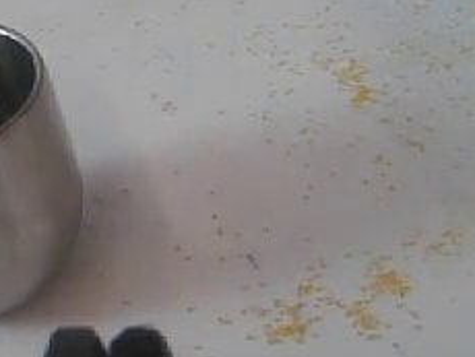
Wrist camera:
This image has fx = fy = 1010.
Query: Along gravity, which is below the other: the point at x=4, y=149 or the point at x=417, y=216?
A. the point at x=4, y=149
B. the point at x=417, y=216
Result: B.
